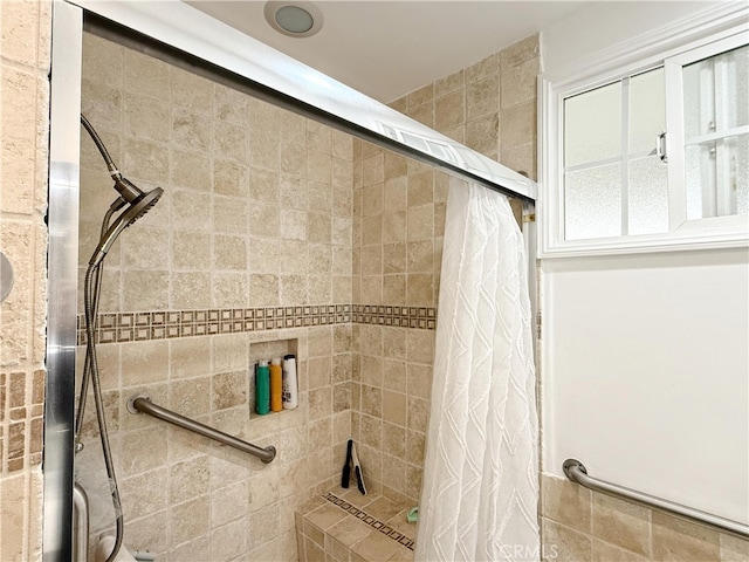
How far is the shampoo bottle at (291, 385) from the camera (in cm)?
158.8
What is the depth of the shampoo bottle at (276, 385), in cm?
155.6
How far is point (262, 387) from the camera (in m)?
1.513
